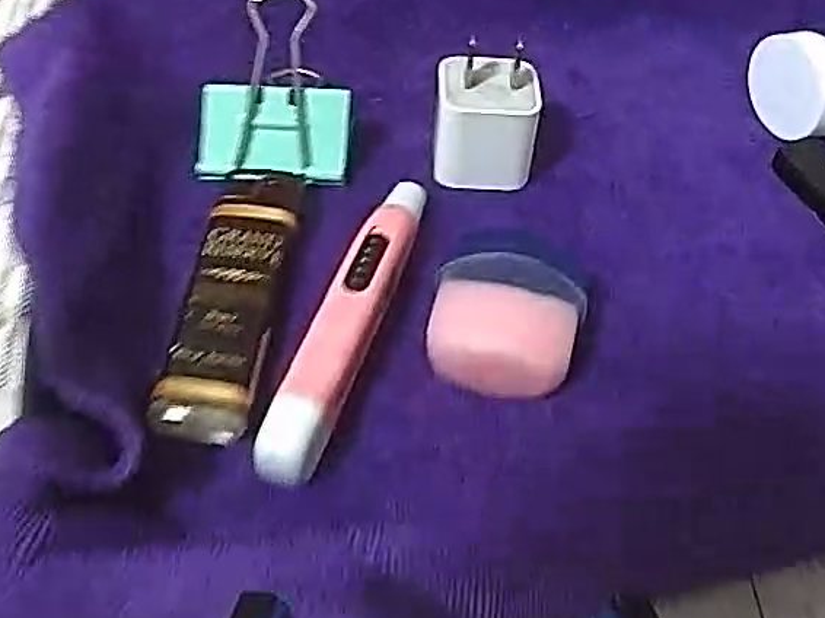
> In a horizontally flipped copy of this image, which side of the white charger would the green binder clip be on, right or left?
right
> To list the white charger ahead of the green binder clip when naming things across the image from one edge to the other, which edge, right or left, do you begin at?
right
